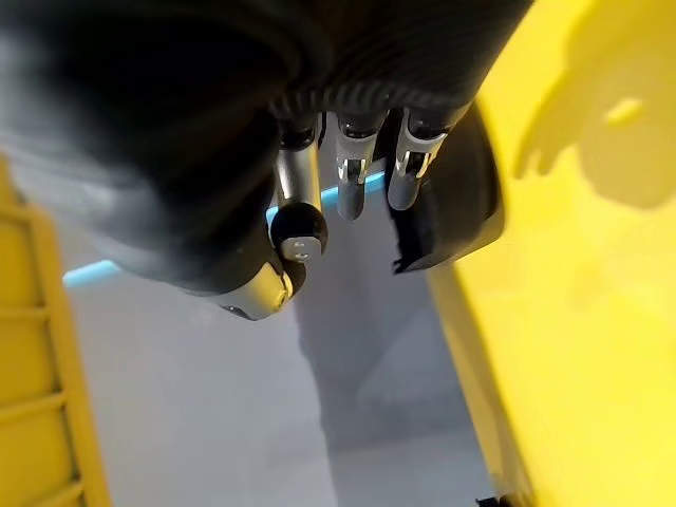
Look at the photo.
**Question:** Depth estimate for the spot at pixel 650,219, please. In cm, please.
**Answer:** 16.0 centimetres

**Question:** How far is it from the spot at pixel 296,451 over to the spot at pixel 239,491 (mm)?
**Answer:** 189 millimetres

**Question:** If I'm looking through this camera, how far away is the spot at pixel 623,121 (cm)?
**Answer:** 16.2 centimetres

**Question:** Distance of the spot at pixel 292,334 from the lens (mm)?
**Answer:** 843 millimetres

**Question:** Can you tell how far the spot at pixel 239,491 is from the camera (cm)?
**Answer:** 82.3 centimetres

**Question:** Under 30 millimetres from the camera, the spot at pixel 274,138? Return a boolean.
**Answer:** false

